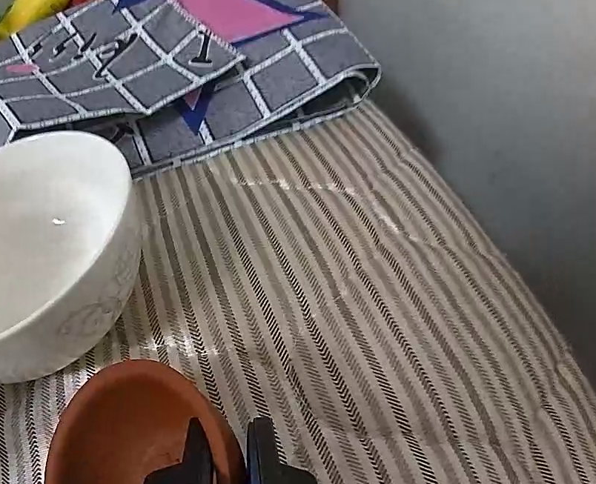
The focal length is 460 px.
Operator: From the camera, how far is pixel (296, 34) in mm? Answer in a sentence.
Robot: From the lens, pixel (296, 34) is about 285 mm away.
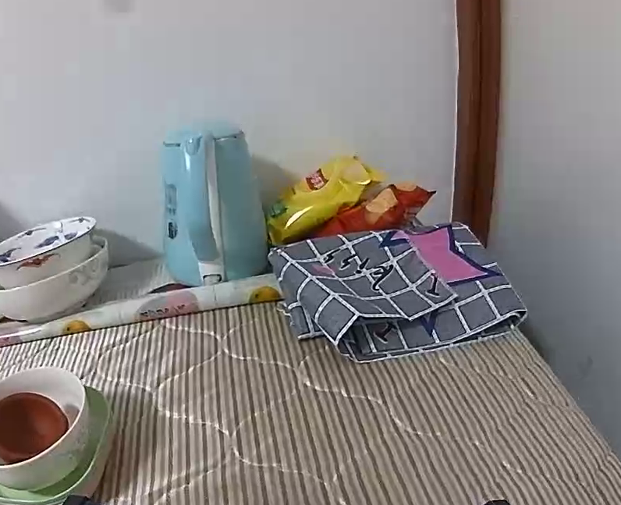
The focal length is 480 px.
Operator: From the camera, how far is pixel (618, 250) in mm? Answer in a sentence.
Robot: From the lens, pixel (618, 250) is about 499 mm away.
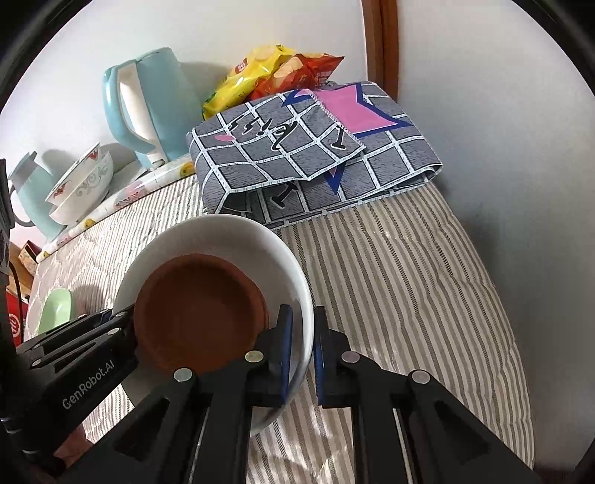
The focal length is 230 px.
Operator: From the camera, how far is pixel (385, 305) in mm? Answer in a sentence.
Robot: From the lens, pixel (385, 305) is about 171 mm away.
